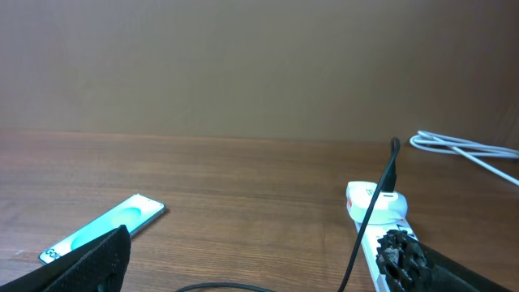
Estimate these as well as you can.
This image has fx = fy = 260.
How far to go forward till I'm level with the phone, in cm? A rough figure will do. Format: JSON
=> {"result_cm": 23}
How much left-right adjustment before the fingers are lined up with the phone, in cm? A rough figure will do. Format: JSON Positive means right.
=> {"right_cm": -17}
